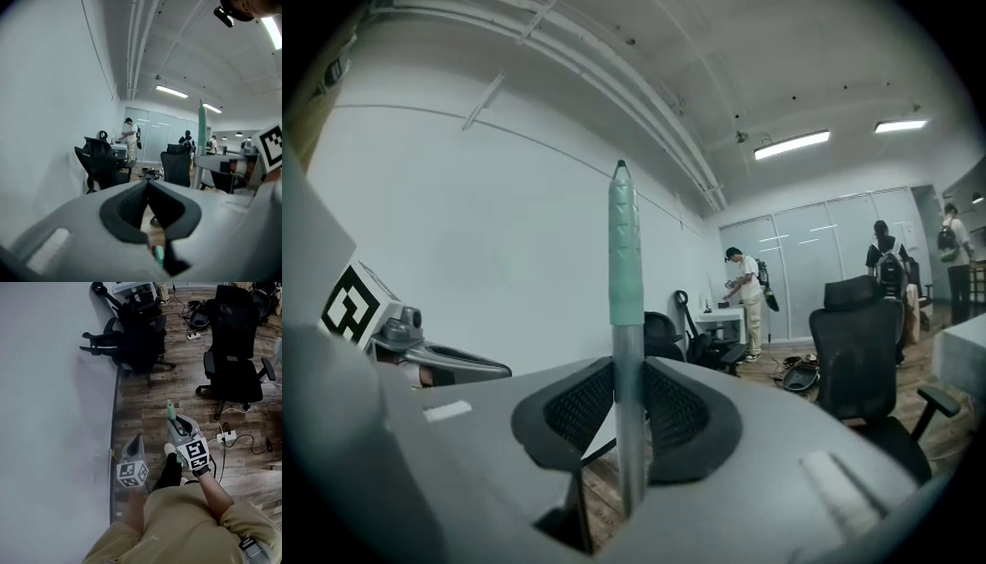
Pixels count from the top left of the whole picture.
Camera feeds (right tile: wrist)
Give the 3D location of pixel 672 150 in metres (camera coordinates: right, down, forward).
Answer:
(0.452, -1.542, 1.646)

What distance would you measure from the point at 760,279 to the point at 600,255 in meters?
2.494

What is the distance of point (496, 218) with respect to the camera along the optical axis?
0.671 m

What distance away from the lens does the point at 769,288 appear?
7.189 ft

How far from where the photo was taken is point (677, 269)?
6.706 ft

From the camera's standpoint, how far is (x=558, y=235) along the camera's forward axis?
37.07 inches

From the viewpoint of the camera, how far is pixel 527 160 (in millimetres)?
798

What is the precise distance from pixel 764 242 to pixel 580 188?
10.927 feet

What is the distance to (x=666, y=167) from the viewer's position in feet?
7.674

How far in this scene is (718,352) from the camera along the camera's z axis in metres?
1.571

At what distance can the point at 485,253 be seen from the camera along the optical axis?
62.7cm

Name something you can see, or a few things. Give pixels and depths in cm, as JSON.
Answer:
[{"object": "person", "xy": [749, 296], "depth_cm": 225.5}]

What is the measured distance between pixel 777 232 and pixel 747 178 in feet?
4.119

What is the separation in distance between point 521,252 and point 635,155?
177.3 centimetres

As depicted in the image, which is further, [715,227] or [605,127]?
[715,227]

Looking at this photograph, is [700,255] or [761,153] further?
[700,255]

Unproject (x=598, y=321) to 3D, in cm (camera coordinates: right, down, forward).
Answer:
(-23.6, 27.7, 107.6)

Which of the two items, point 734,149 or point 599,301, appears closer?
point 599,301
